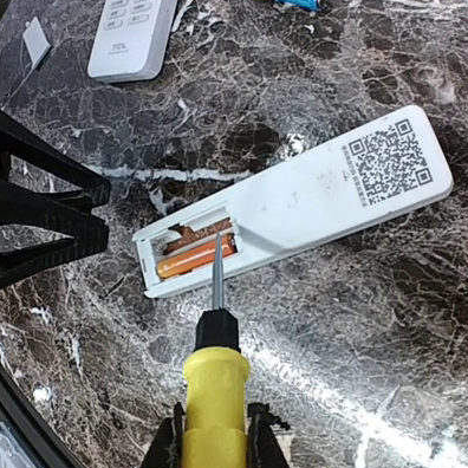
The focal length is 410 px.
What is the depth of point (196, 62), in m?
0.214
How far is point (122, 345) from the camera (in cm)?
23.4
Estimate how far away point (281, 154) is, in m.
0.184
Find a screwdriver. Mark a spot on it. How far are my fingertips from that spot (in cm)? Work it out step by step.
Where the fingertips would meet: pixel (214, 435), depth ≈ 9.4 cm
Screwdriver: pixel (215, 441), depth ≈ 7.8 cm
Ahead = object depth - fingertip depth = 7.8 - 9.4 = -1.6 cm
Right of the fingertips ≈ 0.0 cm
Down from the fingertips ≈ -0.7 cm
Distance = sqrt(ahead^2 + right^2 + down^2) = sqrt((-1.6)^2 + 0.0^2 + (-0.7)^2) = 1.7 cm
